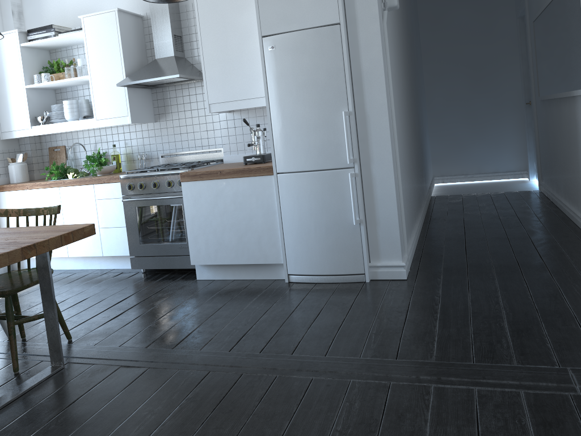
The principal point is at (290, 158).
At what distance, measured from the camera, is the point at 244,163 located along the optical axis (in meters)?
4.02

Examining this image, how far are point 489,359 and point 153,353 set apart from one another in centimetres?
170

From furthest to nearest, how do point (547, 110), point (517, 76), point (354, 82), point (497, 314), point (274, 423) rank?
point (517, 76) > point (547, 110) > point (354, 82) > point (497, 314) > point (274, 423)

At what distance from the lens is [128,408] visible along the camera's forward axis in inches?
85.4

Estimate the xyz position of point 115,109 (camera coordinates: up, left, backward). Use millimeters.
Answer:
(446, 1609, -4593)

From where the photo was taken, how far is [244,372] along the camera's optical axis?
93.5 inches

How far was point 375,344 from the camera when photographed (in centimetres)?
253

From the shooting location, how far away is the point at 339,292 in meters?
3.36

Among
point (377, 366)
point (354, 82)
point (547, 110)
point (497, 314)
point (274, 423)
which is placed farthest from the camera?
point (547, 110)

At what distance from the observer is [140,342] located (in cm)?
288

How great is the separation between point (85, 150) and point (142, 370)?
3140 millimetres

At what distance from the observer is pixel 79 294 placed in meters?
3.96

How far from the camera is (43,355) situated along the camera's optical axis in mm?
2829

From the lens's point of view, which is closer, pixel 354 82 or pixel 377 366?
pixel 377 366

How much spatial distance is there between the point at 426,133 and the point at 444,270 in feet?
13.3

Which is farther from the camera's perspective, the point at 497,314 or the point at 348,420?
the point at 497,314

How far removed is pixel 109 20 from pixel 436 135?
5.33 m

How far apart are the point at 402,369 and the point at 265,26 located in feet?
7.93

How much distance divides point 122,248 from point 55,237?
208 cm

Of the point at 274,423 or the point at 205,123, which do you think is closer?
the point at 274,423

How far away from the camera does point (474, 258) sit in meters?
3.80

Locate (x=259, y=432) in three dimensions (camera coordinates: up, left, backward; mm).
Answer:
(-1038, 119, -1895)

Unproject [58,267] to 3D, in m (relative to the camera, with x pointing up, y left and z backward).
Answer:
(-1.07, 2.27, -4.90)
